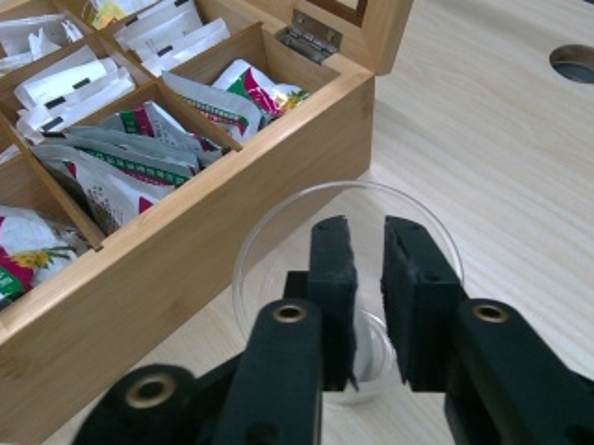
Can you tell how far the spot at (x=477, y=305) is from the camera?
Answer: 7.1 cm.
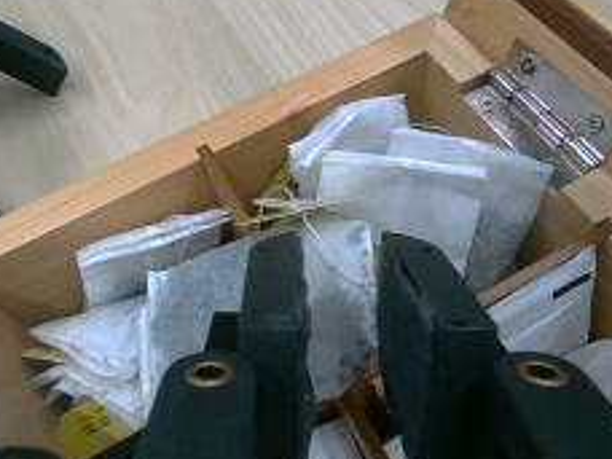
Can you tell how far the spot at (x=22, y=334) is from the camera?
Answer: 16.0 cm.
